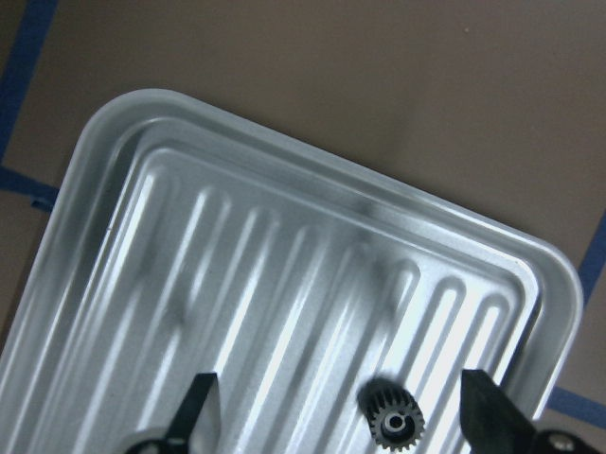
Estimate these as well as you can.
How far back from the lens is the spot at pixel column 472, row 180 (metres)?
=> Estimated at 0.178 m.
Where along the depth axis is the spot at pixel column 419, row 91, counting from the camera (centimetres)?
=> 17.3 cm.
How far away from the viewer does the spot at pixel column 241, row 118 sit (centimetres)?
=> 16.0 cm or so.
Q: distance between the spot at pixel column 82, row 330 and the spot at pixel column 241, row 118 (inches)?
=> About 4.0 in apart.
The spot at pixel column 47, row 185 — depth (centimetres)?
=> I'd say 16.6 cm.
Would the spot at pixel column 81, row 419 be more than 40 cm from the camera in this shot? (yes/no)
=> No.
